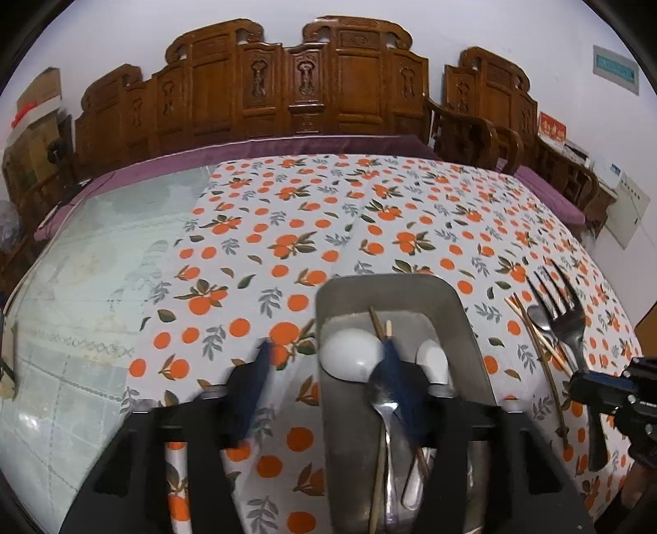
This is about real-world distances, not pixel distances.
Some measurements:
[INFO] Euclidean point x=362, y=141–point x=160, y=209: 851mm
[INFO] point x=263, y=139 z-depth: 968mm
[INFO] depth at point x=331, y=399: 187mm
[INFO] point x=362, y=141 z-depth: 947mm
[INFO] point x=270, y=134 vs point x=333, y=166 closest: point x=333, y=166
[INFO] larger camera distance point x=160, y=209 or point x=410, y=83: point x=410, y=83
